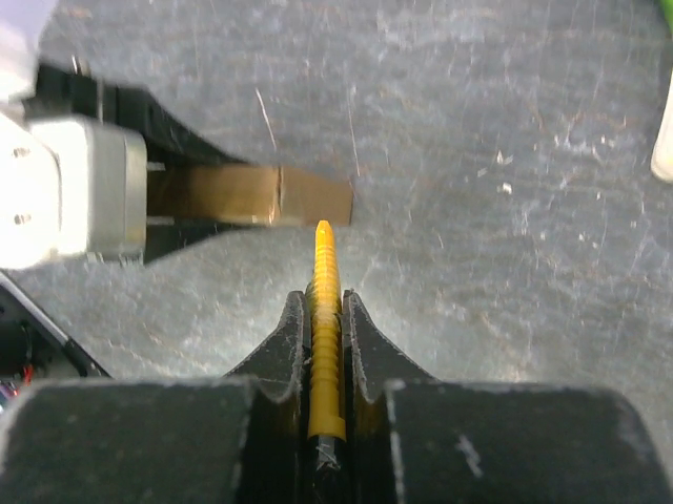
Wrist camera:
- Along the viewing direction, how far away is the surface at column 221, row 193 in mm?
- 246 millimetres.
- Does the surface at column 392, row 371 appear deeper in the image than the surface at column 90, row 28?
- No.
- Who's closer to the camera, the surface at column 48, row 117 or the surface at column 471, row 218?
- The surface at column 48, row 117.
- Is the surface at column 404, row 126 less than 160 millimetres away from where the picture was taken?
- No.
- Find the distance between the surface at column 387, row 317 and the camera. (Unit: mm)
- 340 millimetres.
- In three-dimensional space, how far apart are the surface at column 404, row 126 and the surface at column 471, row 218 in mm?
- 99 millimetres.
